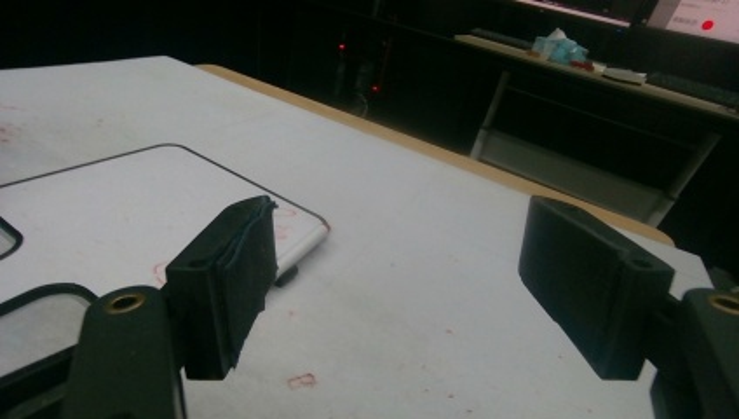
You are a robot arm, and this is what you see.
<question>How far from the camera would you say the spot at (300, 243) is in inches?</question>
<answer>11.4 inches, roughly.</answer>
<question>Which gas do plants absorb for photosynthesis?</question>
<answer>Carbon dioxide</answer>
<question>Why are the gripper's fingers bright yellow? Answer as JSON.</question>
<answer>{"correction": "The gripper's fingers are not bright yellow; they are dark, nearly black."}</answer>
<question>Distance of the spot at (218, 107) from the lens in inches?</question>
<answer>Its depth is about 19.5 inches.</answer>
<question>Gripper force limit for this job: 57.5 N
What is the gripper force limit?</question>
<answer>The gripper force limit is 57.5 N.</answer>
<question>Looking at this photo, what's the depth of the spot at (114, 210) in inches?</question>
<answer>Somewhere near 11.0 inches.</answer>
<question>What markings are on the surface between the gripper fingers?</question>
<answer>There are small red scribbles and specks on it.</answer>
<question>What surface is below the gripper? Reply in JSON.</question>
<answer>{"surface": "white tabletop"}</answer>
